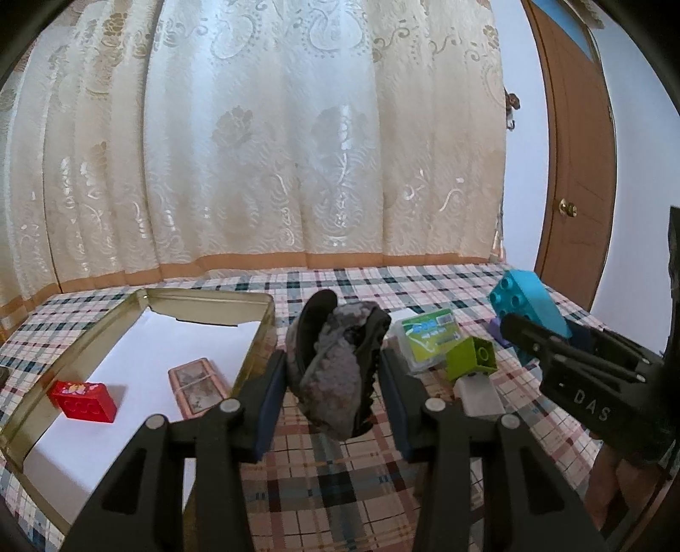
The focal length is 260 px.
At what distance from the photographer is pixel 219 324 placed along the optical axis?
297 mm

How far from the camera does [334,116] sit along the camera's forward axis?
14.36 inches

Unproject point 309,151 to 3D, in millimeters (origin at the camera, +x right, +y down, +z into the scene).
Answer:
(-39, -233, 392)

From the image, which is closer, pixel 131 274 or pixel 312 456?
pixel 312 456

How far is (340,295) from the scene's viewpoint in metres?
0.397

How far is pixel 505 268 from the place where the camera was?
560mm

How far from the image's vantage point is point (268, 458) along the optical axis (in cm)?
15.3

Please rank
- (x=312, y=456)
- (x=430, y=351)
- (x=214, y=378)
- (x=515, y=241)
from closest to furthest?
(x=312, y=456) < (x=214, y=378) < (x=430, y=351) < (x=515, y=241)

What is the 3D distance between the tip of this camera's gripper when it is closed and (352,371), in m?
0.025

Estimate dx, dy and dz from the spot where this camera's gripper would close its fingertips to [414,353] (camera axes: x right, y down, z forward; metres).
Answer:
(0.075, 0.023, 0.096)

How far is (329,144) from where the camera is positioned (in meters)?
0.389

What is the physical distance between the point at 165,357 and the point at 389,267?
0.423 metres

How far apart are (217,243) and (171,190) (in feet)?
0.441

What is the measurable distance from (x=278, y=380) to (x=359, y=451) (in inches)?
4.56

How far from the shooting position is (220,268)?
1.499 ft

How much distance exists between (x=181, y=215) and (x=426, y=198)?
45.6 cm

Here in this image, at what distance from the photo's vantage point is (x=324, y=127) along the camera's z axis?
1.225 feet

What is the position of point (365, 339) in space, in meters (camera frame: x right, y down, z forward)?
(0.015, 0.023, 0.118)

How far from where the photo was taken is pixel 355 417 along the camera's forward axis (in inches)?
3.83

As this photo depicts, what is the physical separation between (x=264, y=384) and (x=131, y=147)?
47.0 centimetres

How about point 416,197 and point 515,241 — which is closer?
point 416,197

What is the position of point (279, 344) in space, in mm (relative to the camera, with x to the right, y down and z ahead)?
(-59, 60, 284)

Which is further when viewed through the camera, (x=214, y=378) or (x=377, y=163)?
(x=377, y=163)

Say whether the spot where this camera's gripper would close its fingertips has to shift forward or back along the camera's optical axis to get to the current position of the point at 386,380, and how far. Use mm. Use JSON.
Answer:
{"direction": "back", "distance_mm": 34}

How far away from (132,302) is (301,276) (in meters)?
0.282

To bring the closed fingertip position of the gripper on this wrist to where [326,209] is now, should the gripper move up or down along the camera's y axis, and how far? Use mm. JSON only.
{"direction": "up", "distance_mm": 177}

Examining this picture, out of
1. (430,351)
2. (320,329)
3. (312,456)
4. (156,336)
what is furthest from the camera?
(156,336)
